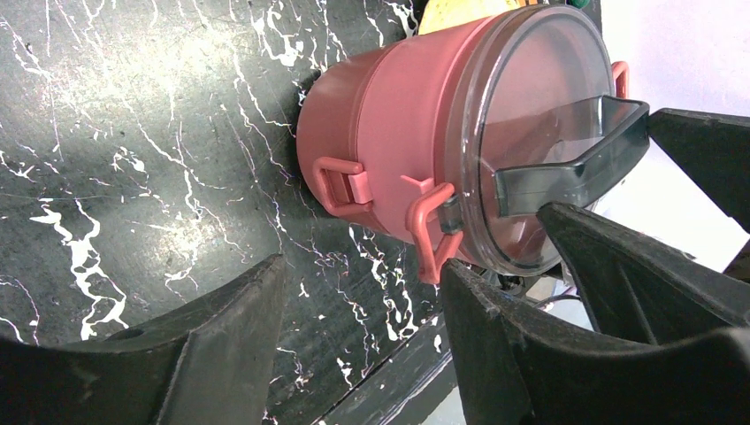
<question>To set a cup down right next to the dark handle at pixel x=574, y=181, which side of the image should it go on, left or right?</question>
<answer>right</answer>
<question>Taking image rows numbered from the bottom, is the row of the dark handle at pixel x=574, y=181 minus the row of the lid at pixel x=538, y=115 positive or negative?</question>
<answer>negative</answer>
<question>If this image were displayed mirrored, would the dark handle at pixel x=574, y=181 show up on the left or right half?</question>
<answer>left</answer>
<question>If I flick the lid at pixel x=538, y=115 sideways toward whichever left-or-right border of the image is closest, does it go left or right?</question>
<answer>right</answer>
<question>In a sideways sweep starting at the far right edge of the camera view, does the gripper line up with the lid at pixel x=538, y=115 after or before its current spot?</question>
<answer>before</answer>
